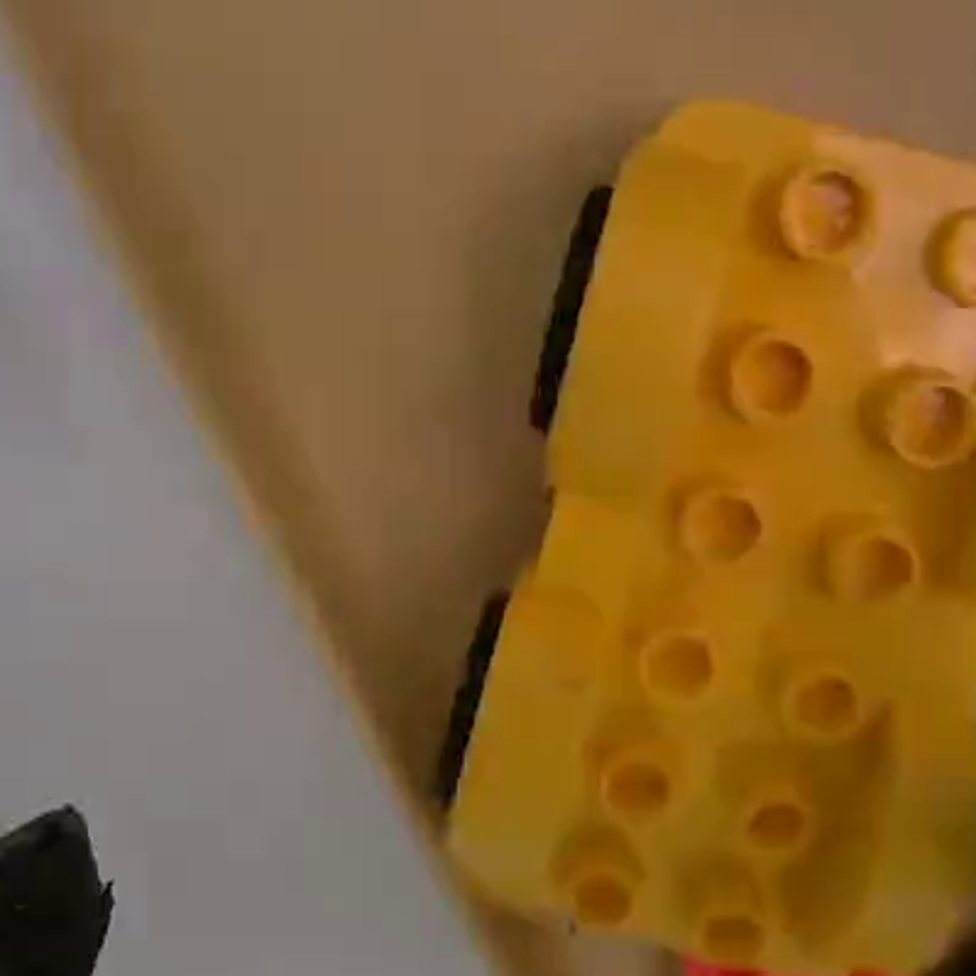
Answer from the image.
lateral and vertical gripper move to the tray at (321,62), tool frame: 3.0 centimetres left / 7.1 centimetres up
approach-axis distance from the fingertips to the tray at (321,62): 6.2 centimetres
